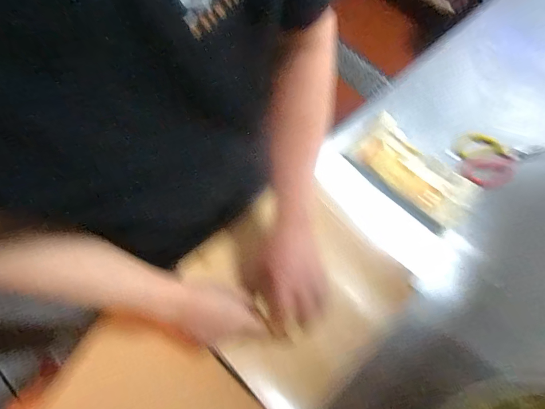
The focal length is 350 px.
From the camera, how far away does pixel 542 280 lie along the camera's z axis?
85.0 centimetres

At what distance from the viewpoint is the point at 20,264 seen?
0.390 m

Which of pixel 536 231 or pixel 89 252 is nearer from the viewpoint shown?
pixel 89 252

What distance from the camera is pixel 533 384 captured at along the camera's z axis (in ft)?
1.700

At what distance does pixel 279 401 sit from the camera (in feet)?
1.771

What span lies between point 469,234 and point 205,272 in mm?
839

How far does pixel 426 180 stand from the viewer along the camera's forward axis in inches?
25.31

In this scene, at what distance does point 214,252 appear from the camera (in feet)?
2.052

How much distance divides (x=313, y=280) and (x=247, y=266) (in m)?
0.127

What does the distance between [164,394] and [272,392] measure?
0.656 ft

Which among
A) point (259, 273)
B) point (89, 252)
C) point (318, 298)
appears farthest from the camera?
point (259, 273)

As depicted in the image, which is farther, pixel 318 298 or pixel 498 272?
pixel 498 272

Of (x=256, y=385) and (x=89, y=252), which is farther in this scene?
(x=256, y=385)

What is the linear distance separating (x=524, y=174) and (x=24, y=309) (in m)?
1.447

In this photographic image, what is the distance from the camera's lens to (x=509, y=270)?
927 millimetres

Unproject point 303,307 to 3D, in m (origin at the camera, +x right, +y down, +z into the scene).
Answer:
(0.046, 0.152, 0.516)

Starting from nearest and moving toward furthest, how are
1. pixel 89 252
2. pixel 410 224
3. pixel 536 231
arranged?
pixel 89 252 → pixel 536 231 → pixel 410 224

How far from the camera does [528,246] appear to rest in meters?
0.895

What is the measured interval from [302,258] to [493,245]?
28.77 inches

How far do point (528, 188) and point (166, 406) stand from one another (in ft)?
3.234

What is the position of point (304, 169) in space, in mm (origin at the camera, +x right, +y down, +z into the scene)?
(46, -49, 496)

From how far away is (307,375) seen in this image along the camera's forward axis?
0.555m

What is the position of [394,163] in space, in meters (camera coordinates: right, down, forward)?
(0.231, -0.077, 0.659)
